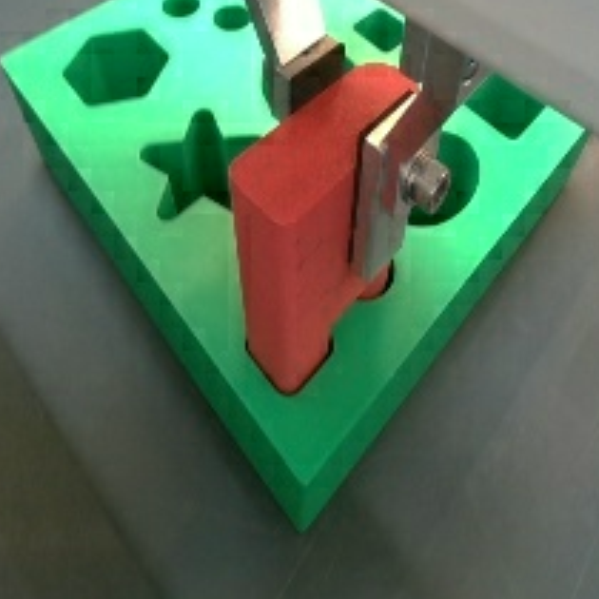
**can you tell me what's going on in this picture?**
a metal gripper is holding a red piece at a green board with variously shaped holes cut into it. the ends of the piece are at openings near the closest corner of the board. the board sits on a plain grey surface.

**What's the distance to the point at (429, 44) from the camera position? (Unit: mm)**
Looks like 105 millimeters.

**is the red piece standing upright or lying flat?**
standing upright

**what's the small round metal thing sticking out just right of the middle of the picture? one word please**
bolt

**The point at (92, 61) closer than 600 millimeters to the lens? Answer yes or no.**
yes

**ok so the hexagon at (115, 64) and the green block at (326, 432), which one is further away from the camera in this shot**
My answer is the hexagon.

**Tell me which of the point at (580, 349) and the point at (29, 29) sits nearer to the lens.**
The point at (580, 349) is closer.

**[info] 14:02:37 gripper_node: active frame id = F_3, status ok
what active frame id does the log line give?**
F_3

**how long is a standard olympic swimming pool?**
a standard olympic pool is 50 metres long.

